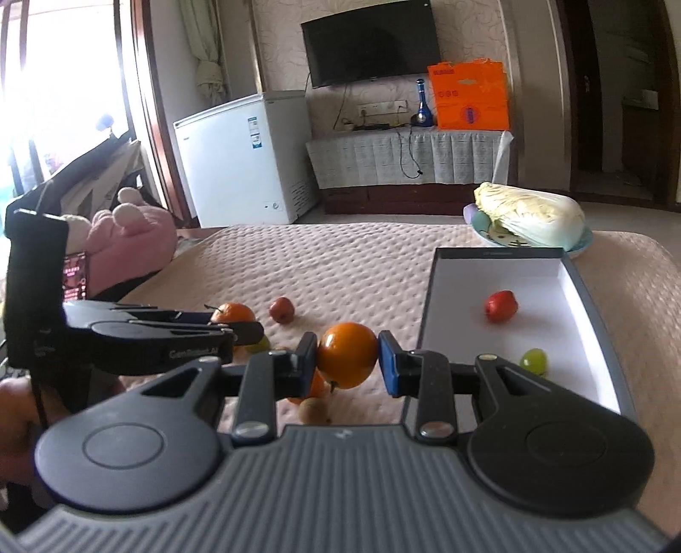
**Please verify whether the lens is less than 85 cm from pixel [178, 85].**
No

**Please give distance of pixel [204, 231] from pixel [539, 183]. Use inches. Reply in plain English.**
Going straight from pixel [204, 231] to pixel [539, 183] covers 80.4 in.

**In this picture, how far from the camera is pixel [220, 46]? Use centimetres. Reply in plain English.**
Along the camera's viewing axis, pixel [220, 46] is 209.5 cm out.

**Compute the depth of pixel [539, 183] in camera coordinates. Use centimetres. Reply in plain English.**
Pixel [539, 183] lies at roughly 182.3 cm from the camera.

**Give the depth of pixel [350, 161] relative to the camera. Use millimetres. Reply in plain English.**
The distance between the lens and pixel [350, 161] is 1886 mm.

